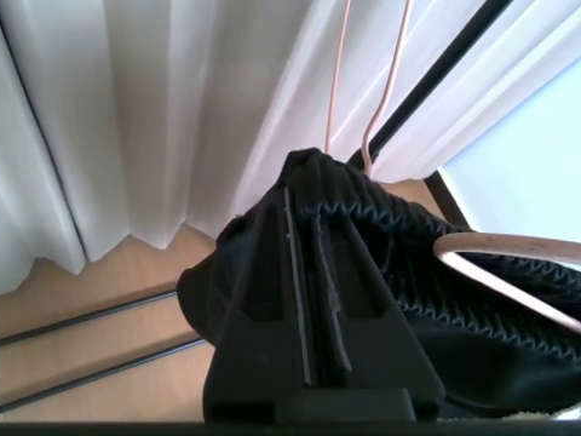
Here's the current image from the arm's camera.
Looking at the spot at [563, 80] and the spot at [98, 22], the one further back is the spot at [563, 80].
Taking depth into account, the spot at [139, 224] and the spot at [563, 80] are 136.3 cm apart.
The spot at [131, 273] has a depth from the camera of 115.9 cm.
